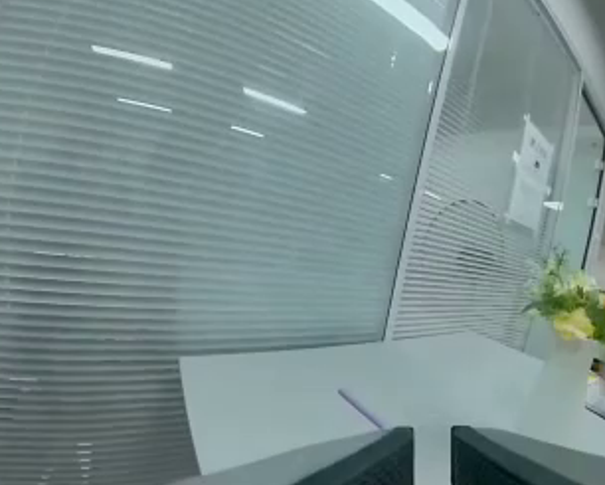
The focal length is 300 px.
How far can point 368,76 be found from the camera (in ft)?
2.44

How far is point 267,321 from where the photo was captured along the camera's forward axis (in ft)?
2.40

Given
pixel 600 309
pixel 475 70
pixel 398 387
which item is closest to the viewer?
pixel 600 309

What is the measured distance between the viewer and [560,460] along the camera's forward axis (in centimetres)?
4.6

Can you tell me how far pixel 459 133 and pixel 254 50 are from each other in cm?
66.7

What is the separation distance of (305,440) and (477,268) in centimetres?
93.4

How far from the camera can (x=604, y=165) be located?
5.364ft

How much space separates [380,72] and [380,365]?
769 millimetres

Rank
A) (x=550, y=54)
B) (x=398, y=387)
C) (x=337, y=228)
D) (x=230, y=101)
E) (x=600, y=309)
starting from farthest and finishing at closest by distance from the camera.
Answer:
(x=550, y=54)
(x=337, y=228)
(x=230, y=101)
(x=398, y=387)
(x=600, y=309)

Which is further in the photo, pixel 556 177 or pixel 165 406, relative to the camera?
pixel 556 177

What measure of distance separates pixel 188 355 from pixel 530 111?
1.55 metres

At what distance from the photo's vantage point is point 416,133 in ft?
2.71

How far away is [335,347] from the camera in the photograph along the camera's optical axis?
77.0 centimetres

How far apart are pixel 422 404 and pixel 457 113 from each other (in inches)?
35.16

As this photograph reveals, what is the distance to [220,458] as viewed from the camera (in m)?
0.36

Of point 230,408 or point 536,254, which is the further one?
point 536,254

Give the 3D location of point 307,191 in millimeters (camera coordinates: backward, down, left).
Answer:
(-732, -121, -9)

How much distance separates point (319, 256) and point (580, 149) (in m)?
2.00

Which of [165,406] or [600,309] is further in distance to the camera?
[165,406]

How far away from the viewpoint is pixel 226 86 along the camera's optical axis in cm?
63.6

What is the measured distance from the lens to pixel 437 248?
2.992 feet

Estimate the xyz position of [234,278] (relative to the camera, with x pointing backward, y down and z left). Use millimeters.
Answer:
(-693, 76, 151)

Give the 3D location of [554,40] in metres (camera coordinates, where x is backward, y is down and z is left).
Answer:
(-1.072, -1.170, -1.188)
